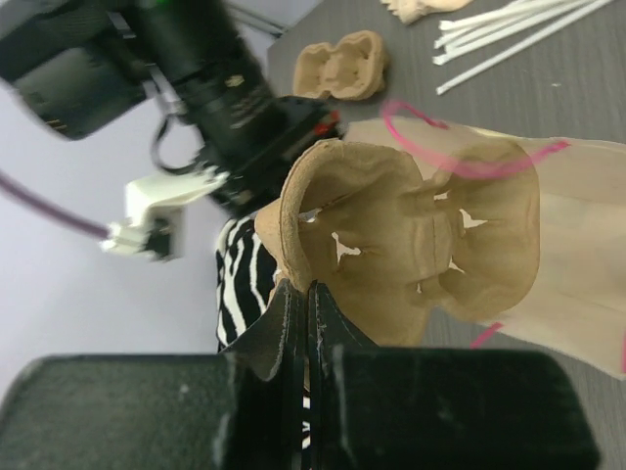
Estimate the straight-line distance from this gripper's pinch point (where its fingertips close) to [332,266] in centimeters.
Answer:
5.2

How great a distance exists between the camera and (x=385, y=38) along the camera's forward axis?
657 mm

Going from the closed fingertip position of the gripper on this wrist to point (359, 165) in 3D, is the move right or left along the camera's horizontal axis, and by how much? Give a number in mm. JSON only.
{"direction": "right", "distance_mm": 22}

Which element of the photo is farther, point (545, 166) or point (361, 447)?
point (545, 166)

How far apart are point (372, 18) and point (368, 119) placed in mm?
182

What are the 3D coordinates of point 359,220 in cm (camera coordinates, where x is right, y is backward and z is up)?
(2.4, -20.1, 0.9)

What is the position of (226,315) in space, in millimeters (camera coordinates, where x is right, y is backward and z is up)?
(-162, -710, -145)

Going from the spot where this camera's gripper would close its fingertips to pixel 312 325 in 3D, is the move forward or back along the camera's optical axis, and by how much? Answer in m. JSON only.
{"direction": "back", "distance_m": 0.053}

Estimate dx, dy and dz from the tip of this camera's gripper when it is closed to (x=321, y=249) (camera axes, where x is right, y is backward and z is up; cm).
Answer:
(0.7, -4.3, 1.2)

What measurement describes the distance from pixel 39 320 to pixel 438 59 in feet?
2.430

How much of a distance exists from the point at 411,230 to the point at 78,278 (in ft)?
2.080

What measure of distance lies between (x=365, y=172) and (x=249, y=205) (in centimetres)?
11.0

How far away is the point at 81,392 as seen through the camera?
0.032 metres

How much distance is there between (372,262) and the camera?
0.671 ft

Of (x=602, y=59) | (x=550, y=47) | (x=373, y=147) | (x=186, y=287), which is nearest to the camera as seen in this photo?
(x=373, y=147)

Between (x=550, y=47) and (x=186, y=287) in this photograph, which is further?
(x=186, y=287)

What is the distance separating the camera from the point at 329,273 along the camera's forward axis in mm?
198

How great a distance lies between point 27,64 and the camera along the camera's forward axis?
189mm

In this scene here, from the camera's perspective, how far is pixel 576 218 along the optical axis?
0.434m

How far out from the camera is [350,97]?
0.638 m

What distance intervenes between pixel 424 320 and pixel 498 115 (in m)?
0.415

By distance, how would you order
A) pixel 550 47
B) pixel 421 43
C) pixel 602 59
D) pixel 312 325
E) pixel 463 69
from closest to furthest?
1. pixel 312 325
2. pixel 602 59
3. pixel 550 47
4. pixel 463 69
5. pixel 421 43

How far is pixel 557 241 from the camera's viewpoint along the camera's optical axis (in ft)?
1.468

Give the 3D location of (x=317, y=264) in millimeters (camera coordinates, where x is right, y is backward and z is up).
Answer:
(2, -189, -14)

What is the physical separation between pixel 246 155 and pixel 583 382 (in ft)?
1.472

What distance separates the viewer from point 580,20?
1.430ft

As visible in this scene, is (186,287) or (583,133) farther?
(186,287)
